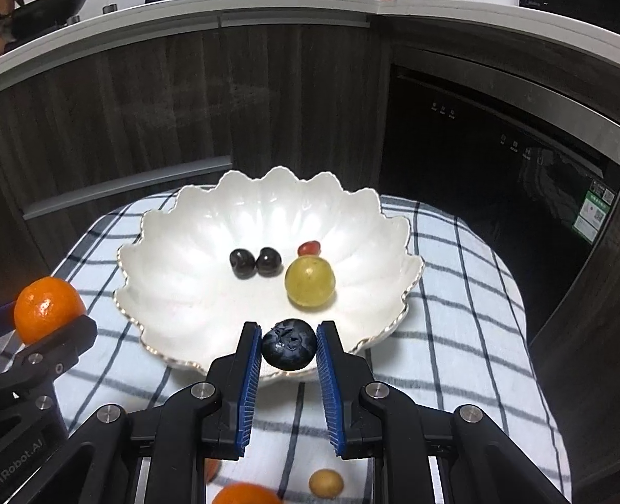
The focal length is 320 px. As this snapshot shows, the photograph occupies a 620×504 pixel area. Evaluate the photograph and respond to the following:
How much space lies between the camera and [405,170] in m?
0.754

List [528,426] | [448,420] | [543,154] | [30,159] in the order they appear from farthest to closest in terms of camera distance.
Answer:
1. [30,159]
2. [543,154]
3. [528,426]
4. [448,420]

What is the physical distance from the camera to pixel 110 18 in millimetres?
393

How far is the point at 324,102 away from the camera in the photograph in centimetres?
71.9

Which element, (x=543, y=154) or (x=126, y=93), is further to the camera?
(x=126, y=93)

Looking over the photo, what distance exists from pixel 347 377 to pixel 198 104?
690 mm

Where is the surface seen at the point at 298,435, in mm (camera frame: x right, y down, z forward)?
(-7, 140, 213)

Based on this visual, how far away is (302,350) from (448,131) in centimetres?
61.2

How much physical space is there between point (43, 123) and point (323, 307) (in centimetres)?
71.1

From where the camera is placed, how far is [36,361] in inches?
3.28

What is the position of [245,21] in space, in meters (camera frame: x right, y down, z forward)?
(-0.128, -0.489, 0.528)

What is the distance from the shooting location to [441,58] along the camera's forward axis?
0.509m

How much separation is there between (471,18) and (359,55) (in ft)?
1.135

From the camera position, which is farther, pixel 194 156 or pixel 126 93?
pixel 194 156

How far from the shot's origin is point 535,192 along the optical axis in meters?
0.414

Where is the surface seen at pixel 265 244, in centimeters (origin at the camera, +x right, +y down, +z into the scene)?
(-5.3, -0.9, 38.0)

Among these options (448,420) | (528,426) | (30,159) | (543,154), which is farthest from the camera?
(30,159)

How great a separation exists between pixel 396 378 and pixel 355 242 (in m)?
0.161

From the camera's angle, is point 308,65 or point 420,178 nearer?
point 308,65

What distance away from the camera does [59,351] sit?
0.102 meters

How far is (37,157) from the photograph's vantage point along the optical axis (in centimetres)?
50.6

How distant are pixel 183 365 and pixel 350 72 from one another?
2.444ft

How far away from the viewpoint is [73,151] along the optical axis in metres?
0.547
